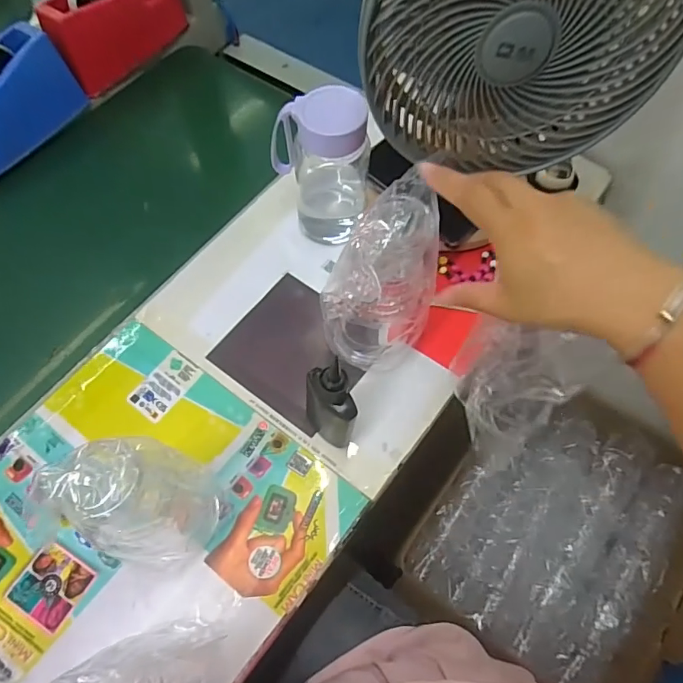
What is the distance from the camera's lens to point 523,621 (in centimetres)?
80.6

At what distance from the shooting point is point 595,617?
81.4cm

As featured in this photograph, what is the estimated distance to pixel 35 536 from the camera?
16.22 inches

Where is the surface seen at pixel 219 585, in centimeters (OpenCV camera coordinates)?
(-11.2, 22.4, 40.0)

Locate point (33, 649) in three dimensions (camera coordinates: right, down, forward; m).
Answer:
(-0.271, 0.270, 0.364)

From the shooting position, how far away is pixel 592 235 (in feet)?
0.95

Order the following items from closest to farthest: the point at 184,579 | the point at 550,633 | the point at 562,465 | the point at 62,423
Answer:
1. the point at 184,579
2. the point at 62,423
3. the point at 550,633
4. the point at 562,465

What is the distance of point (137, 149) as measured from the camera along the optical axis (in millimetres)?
791

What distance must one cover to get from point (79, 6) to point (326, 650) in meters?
0.87

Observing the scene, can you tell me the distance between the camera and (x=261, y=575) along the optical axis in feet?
1.33

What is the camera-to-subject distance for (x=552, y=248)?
0.29 metres

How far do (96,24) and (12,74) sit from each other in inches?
5.58

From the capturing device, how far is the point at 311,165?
1.748 feet

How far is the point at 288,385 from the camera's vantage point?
0.50 m

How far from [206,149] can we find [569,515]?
954mm

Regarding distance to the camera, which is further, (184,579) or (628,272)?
(184,579)

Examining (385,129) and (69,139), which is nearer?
(385,129)

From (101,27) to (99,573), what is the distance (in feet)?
2.33

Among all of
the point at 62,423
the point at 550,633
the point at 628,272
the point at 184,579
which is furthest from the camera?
the point at 550,633

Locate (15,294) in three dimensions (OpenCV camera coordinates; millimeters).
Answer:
(-485, -67, 676)

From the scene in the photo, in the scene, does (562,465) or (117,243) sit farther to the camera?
(562,465)

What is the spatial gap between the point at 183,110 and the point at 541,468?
94.6cm

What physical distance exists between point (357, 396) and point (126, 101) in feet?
1.99
